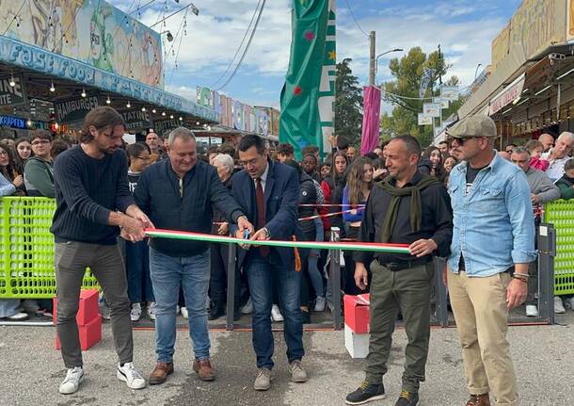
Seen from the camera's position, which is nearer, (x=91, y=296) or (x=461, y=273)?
(x=461, y=273)

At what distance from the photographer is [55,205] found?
5.67 meters

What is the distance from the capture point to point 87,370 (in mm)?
4426

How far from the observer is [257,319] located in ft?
13.5

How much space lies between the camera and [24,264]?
5750mm

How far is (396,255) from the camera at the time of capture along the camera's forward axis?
3.57m

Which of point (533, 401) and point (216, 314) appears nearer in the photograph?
point (533, 401)

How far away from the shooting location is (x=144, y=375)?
14.3ft

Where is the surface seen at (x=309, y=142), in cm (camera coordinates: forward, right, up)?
(656, 28, 76)

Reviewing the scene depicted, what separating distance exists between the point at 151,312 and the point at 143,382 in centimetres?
182

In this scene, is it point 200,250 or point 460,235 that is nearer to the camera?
point 460,235

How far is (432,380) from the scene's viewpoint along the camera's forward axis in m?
4.18

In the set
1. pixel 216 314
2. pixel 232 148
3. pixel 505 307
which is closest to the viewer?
pixel 505 307

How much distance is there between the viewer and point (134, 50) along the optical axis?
1981 centimetres

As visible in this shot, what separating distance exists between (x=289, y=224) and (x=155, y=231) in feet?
3.28

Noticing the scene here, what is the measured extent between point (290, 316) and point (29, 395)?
2.07m

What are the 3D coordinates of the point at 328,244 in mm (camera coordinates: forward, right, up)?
(3822, 308, -304)

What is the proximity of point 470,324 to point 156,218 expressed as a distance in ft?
8.03

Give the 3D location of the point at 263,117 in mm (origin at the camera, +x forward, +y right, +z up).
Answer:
(46688, -2069, 7685)

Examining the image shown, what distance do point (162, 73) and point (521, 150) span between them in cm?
1975

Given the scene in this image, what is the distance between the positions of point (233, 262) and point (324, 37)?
2.85m

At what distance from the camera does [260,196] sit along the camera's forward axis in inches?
161

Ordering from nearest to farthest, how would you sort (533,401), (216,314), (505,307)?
(505,307), (533,401), (216,314)
